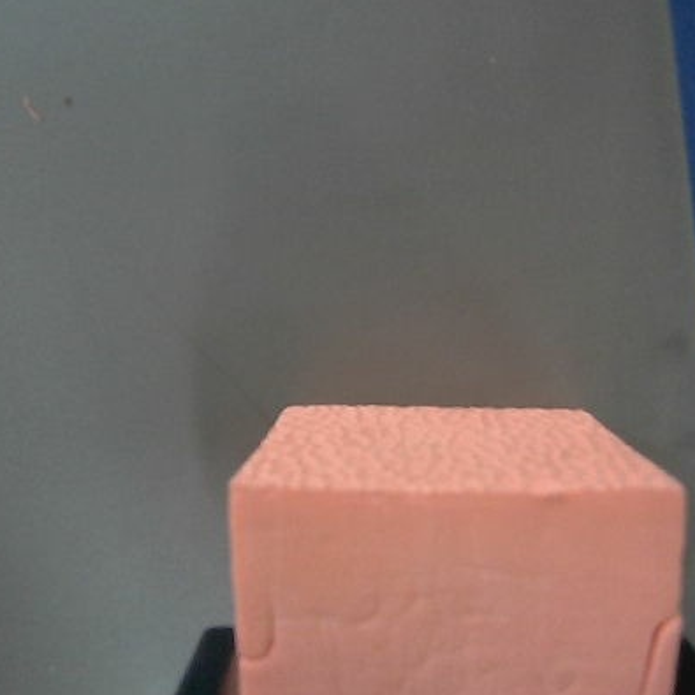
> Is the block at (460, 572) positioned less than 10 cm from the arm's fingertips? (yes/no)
yes
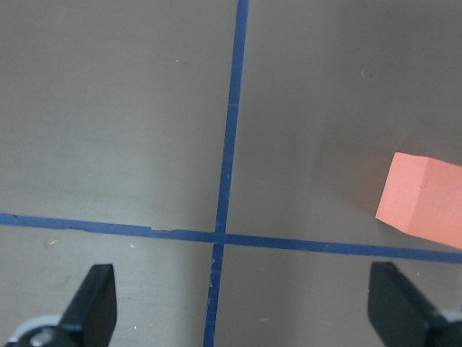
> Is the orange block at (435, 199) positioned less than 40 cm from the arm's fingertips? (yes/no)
yes
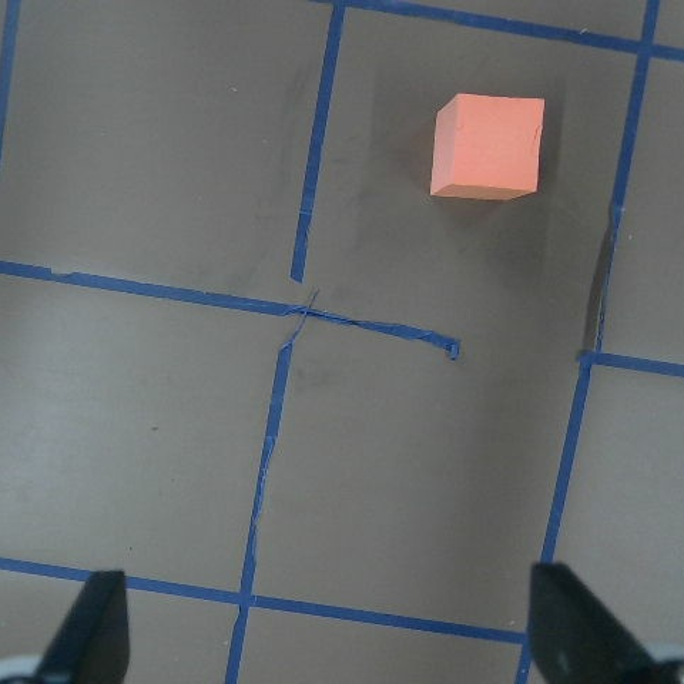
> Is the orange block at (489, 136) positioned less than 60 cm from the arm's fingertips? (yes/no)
yes
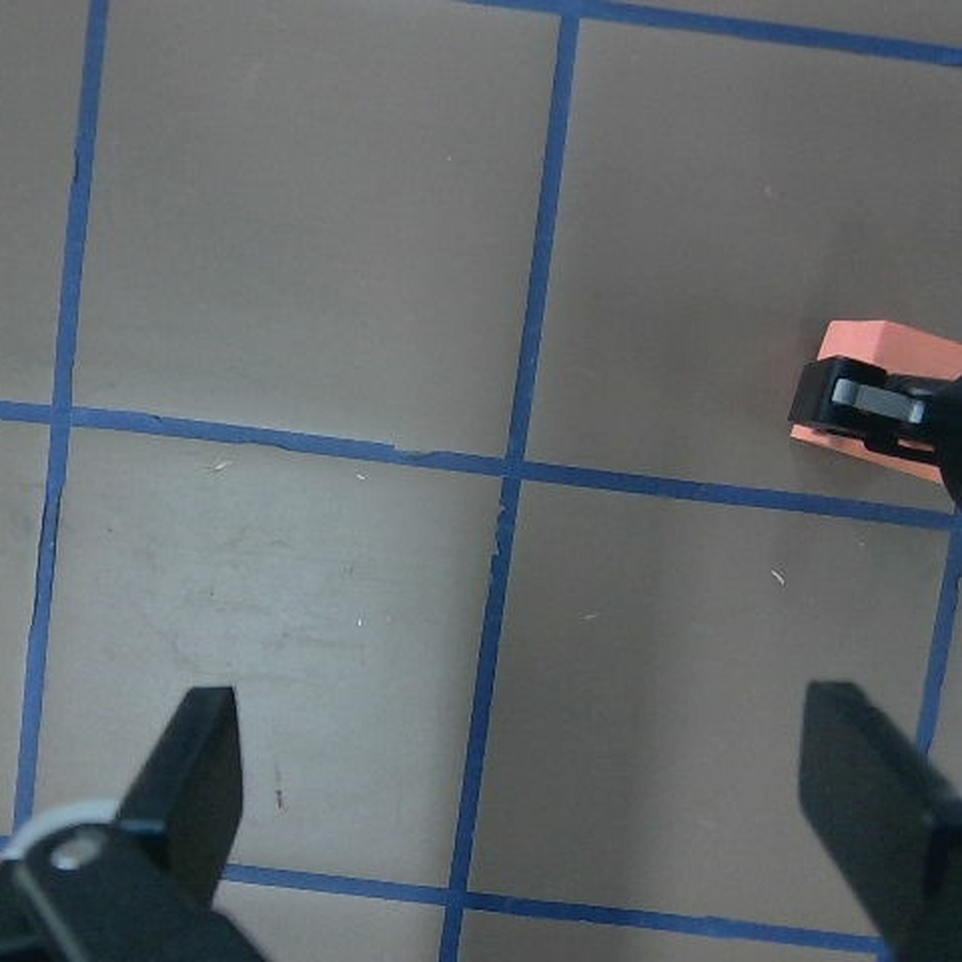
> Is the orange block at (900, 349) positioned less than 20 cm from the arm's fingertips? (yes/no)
no
